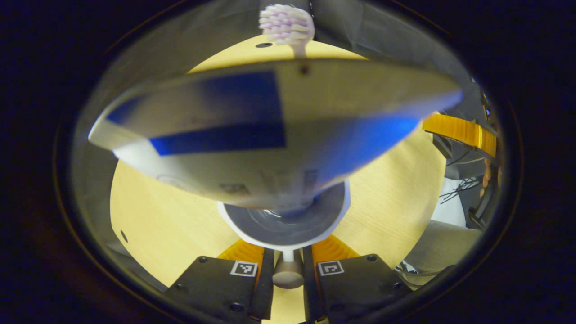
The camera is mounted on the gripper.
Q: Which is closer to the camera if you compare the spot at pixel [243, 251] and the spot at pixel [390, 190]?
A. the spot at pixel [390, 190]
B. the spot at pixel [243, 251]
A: B
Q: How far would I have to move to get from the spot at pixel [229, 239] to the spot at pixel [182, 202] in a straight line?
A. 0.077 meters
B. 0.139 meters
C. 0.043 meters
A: B
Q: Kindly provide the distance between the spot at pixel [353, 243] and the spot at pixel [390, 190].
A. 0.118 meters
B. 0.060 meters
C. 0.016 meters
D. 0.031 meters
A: A
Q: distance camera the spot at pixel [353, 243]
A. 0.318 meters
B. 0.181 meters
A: B
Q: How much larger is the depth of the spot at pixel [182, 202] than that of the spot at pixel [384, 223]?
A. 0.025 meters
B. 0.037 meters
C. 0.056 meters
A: C
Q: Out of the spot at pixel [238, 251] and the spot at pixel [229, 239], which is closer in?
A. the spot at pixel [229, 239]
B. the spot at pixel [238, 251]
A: B
